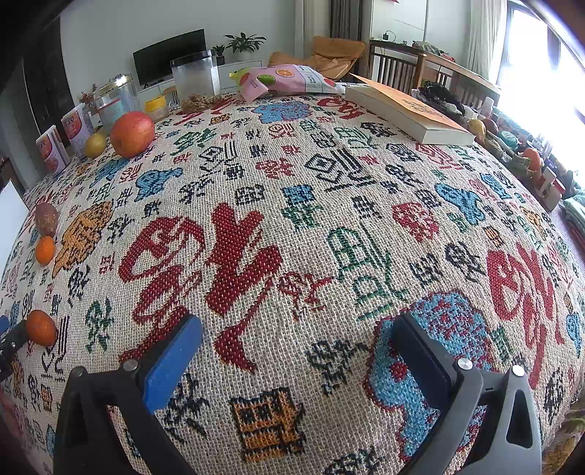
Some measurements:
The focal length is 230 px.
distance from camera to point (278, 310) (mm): 118
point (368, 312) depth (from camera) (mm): 116
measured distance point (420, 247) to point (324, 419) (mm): 124
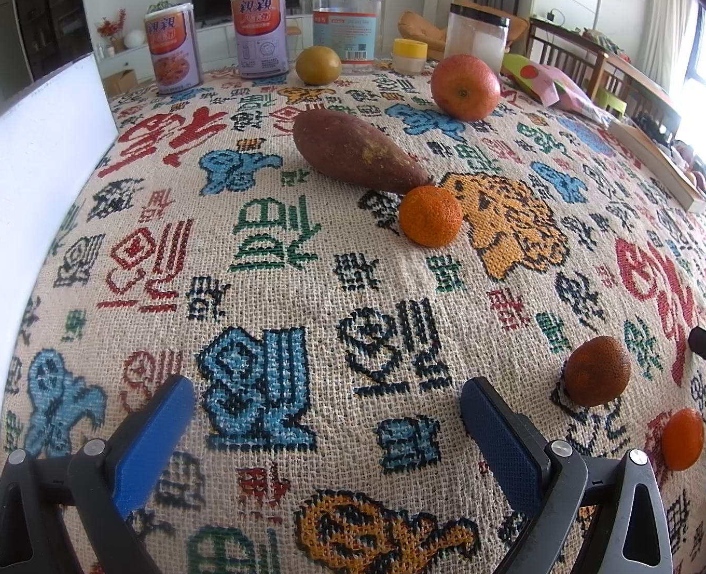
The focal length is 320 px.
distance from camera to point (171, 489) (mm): 84
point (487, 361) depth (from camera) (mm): 125
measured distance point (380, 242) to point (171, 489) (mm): 144
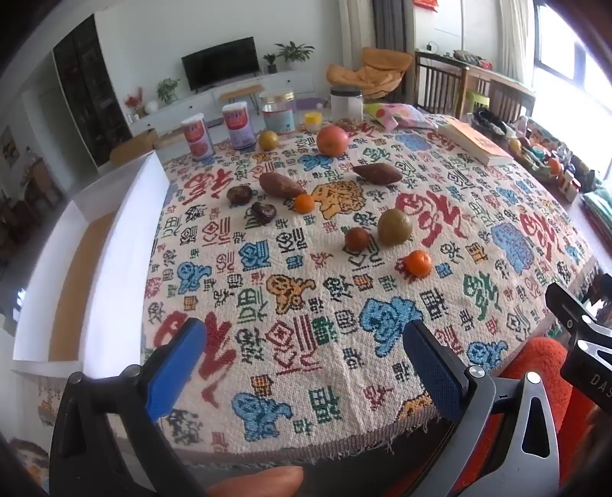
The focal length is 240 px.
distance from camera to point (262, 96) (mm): 488
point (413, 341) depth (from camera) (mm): 97
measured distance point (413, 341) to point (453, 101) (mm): 2363
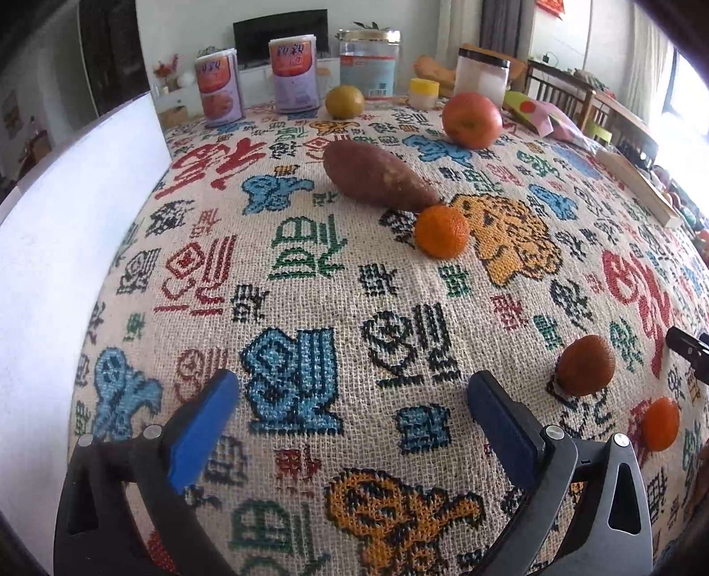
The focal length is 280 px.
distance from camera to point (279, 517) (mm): 77
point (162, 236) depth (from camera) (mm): 175
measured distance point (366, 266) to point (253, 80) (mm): 2772
